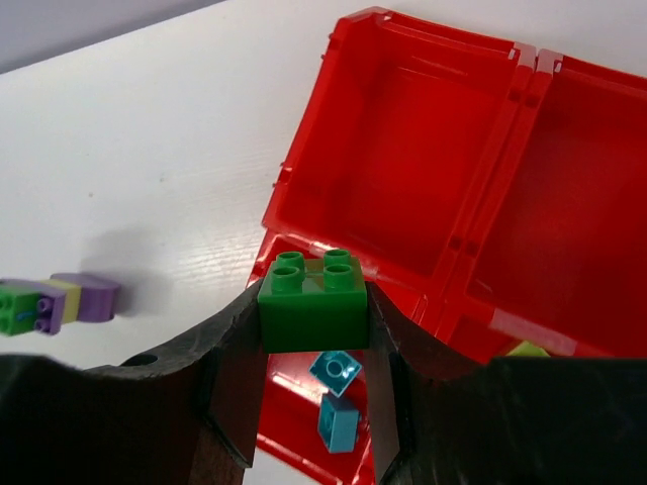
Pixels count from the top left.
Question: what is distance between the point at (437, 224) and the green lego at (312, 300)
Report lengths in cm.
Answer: around 20.6 cm

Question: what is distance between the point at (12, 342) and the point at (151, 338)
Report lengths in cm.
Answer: around 16.7 cm

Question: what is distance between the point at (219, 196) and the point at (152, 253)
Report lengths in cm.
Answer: around 8.6 cm

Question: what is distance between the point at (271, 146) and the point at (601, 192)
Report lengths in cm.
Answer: around 25.1 cm

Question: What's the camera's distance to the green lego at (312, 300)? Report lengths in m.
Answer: around 0.117 m

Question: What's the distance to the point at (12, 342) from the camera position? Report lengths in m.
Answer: around 0.404 m

